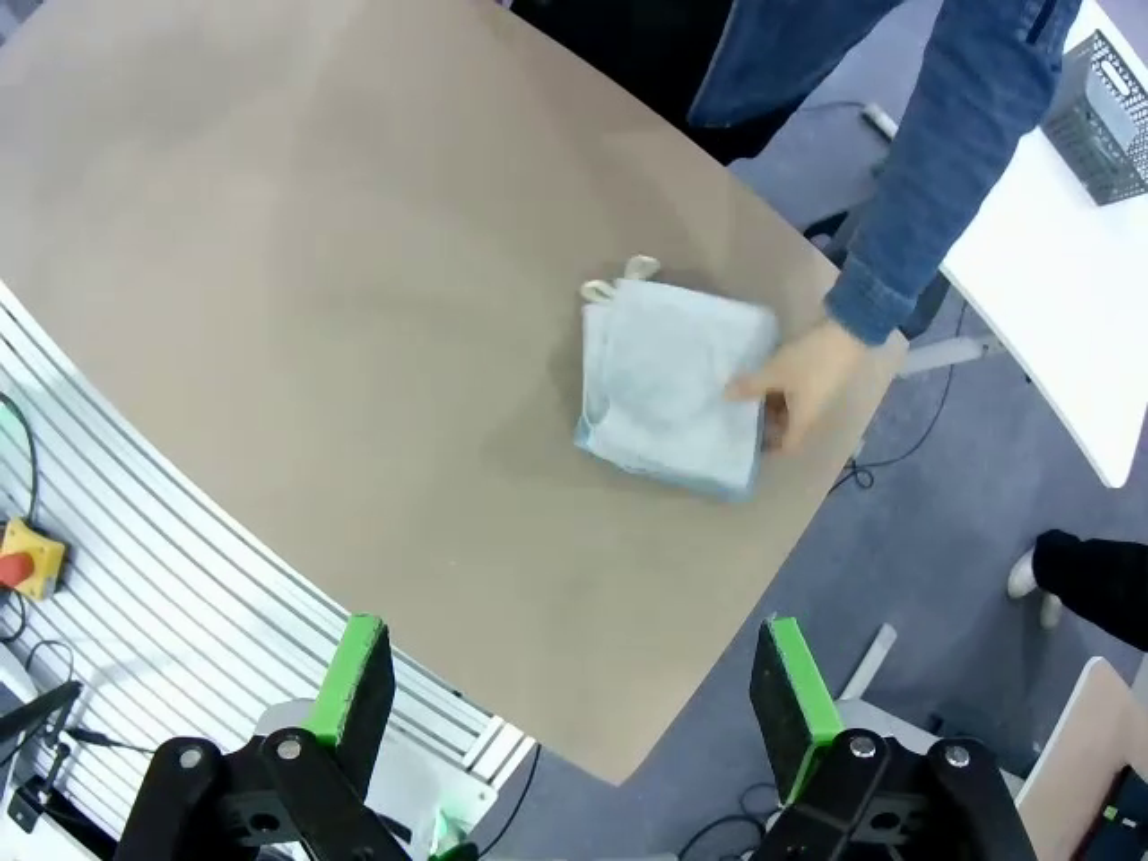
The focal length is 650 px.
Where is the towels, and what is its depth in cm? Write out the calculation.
Location: (671, 384)
Edge pixels: (651, 476), (693, 291)
Apparent size = sqrt((693 - 651)^2 + (476 - 291)^2) = 190 px
Real size: about 17.8 cm
Distance from the camera = focal length * real size / apparent size = 650 * 17.8 / 190 = 60.9 cm
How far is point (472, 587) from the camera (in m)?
0.586
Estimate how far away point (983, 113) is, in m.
0.378
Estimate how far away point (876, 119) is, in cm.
176.0
